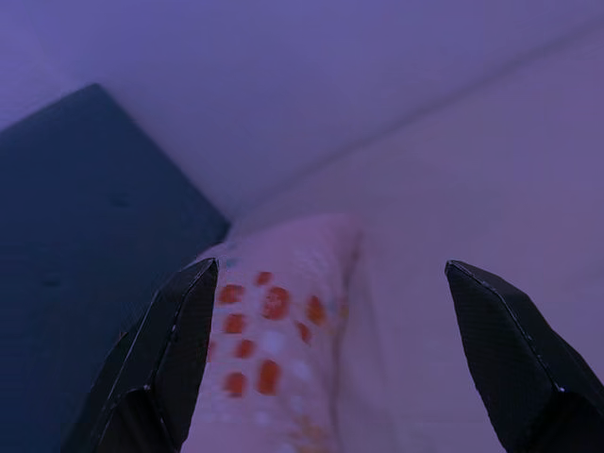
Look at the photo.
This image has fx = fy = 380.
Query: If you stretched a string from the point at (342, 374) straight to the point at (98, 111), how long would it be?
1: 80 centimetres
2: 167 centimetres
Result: 1
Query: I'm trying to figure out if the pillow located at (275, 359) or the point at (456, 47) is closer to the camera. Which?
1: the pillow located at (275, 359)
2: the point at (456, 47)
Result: 1
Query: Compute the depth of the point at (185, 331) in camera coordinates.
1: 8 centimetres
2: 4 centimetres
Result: 1
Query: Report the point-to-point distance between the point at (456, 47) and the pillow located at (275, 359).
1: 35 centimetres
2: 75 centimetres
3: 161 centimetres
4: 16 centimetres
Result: 2
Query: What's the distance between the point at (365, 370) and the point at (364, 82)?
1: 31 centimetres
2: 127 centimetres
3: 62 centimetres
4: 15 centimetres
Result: 3
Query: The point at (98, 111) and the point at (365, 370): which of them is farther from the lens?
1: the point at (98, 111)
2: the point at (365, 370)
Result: 1
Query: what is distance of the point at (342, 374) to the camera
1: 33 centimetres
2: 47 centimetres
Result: 2
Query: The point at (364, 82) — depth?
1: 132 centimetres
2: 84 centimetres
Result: 2
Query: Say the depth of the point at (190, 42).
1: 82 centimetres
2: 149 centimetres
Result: 1
